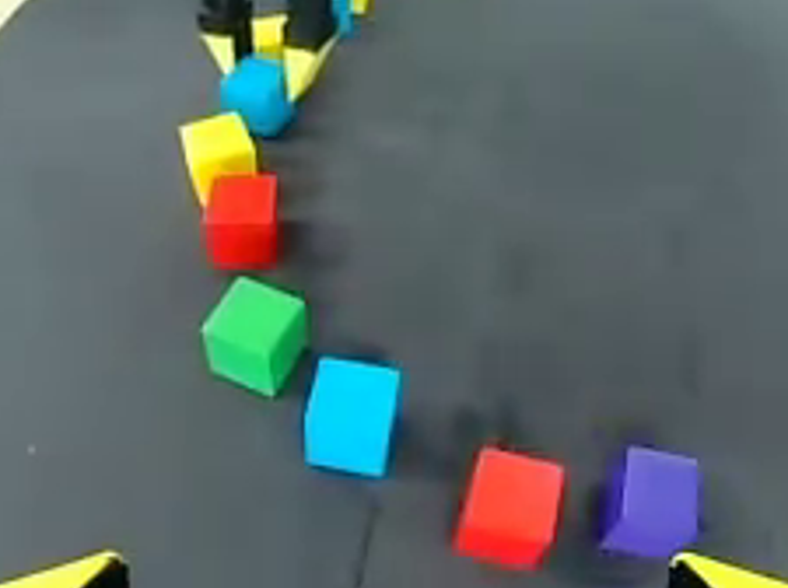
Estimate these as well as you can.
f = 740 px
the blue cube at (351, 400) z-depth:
25.7 centimetres.
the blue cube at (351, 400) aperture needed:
2.9 centimetres.
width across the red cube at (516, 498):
3.2 centimetres.
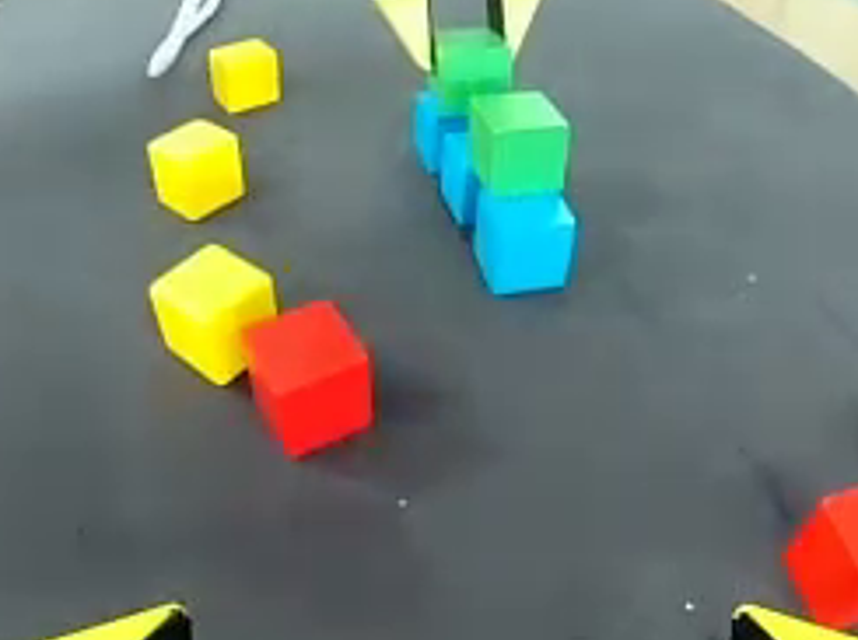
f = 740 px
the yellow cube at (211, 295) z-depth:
22.2 centimetres.
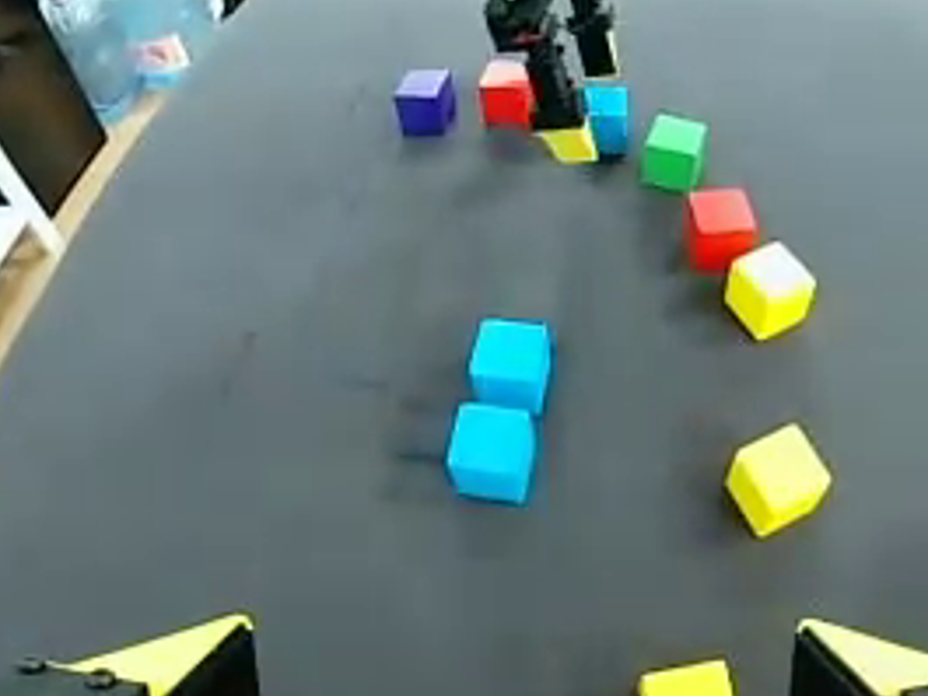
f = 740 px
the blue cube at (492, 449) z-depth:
30.5 centimetres.
